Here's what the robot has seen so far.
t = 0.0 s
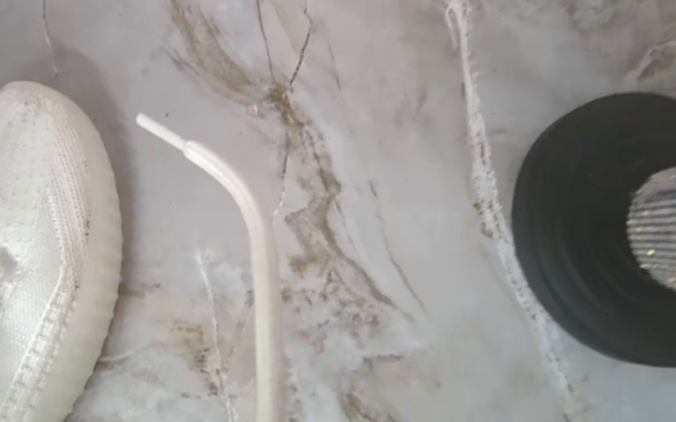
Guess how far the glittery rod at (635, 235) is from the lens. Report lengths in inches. 7.6 in
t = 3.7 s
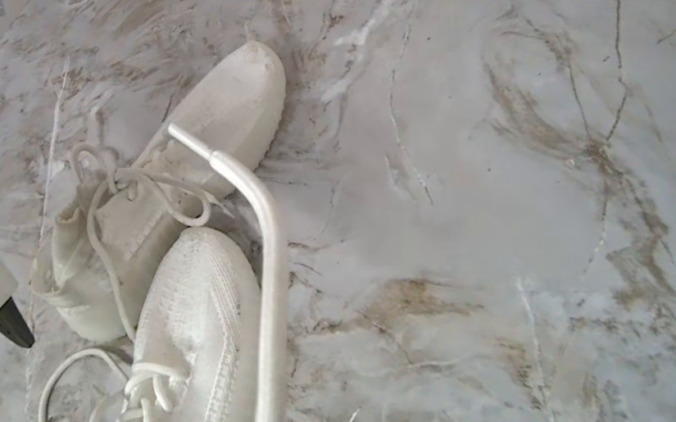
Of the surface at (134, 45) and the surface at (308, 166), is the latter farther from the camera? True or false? False
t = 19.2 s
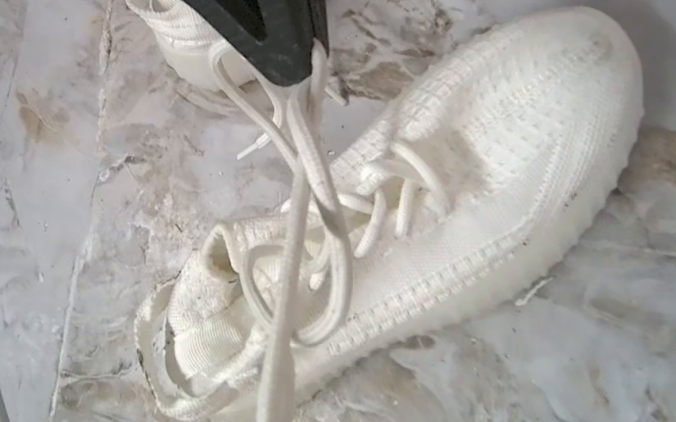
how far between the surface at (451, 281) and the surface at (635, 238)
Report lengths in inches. 3.0 in
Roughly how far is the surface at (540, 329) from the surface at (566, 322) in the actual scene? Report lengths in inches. 0.4 in
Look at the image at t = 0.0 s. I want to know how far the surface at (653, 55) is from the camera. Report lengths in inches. 11.1 in
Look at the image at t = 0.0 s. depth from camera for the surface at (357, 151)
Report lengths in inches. 10.4 in
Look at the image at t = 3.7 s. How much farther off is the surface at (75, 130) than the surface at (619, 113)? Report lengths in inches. 7.2 in
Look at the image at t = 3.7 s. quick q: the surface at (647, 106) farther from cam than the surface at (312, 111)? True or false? False
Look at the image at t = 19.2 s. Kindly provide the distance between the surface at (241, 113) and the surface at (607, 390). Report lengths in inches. 8.2 in
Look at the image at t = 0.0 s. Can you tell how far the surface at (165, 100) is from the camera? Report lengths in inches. 10.2 in
